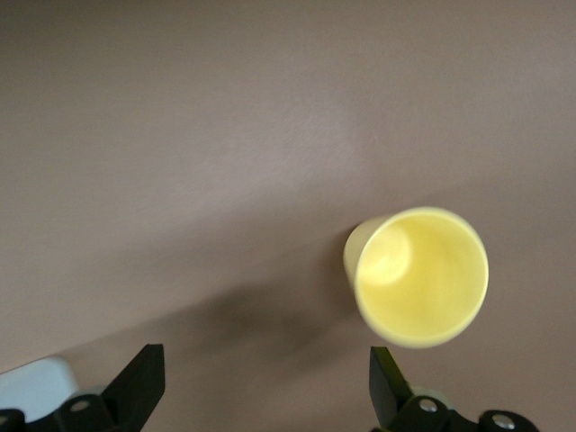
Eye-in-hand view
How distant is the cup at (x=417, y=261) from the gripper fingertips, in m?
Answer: Approximately 0.150 metres.
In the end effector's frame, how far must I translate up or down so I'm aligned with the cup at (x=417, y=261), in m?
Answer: Up: 0.022 metres.
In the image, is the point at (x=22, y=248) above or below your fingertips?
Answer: Above.
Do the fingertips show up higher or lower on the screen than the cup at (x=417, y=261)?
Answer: Lower.
